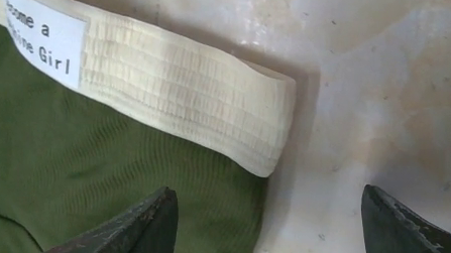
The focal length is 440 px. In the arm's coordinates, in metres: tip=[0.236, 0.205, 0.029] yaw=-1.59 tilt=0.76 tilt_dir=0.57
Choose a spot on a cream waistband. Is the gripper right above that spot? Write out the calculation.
Cream waistband: at (208, 97)
Spot straight below the gripper: (292, 179)
Error right in the image: about -0.030 m
Error up in the image: about 0.030 m
Image right, in the arm's axes = (cos(yaw), sin(yaw)) = (cos(-1.59), sin(-1.59)) = (-0.019, -1.000)
Image up, in the arm's axes = (-sin(yaw), cos(yaw)) = (1.000, -0.019)
Move = error right * image right + error up * image up = -0.030 * (-0.019, -1.000) + 0.030 * (1.000, -0.019) = (0.031, 0.029) m
Target = tip + move = (0.236, 0.205) + (0.031, 0.029) = (0.267, 0.234) m
Length of the move = sqrt(0.031^2 + 0.029^2) = 0.042 m
Lined up (within 0.02 m)? 0.042 >= 0.02, so no
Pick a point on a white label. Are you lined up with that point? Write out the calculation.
White label: at (47, 33)
Spot straight below the gripper: (292, 179)
Error right in the image: about -0.091 m
Error up in the image: about 0.052 m
Image right, in the arm's axes = (cos(yaw), sin(yaw)) = (cos(-1.59), sin(-1.59)) = (-0.019, -1.000)
Image up, in the arm's axes = (-sin(yaw), cos(yaw)) = (1.000, -0.019)
Move = error right * image right + error up * image up = -0.091 * (-0.019, -1.000) + 0.052 * (1.000, -0.019) = (0.054, 0.090) m
Target = tip + move = (0.236, 0.205) + (0.054, 0.090) = (0.290, 0.295) m
Length of the move = sqrt(0.054^2 + 0.090^2) = 0.105 m
Lined up (within 0.02 m)? 0.105 >= 0.02, so no
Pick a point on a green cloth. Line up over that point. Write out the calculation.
Green cloth: at (33, 162)
Spot straight below the gripper: (292, 179)
Error right in the image: about -0.142 m
Error up in the image: about -0.014 m (as if seen from straight overhead; perspective puts the point's pixel above the landing spot)
Image right, in the arm's axes = (cos(yaw), sin(yaw)) = (cos(-1.59), sin(-1.59)) = (-0.019, -1.000)
Image up, in the arm's axes = (-sin(yaw), cos(yaw)) = (1.000, -0.019)
Move = error right * image right + error up * image up = -0.142 * (-0.019, -1.000) + (-0.014) * (1.000, -0.019) = (-0.011, 0.142) m
Target = tip + move = (0.236, 0.205) + (-0.011, 0.142) = (0.225, 0.347) m
Length of the move = sqrt((-0.011)^2 + 0.142^2) = 0.142 m
Lined up already (within 0.02 m)? 0.142 >= 0.02, so no
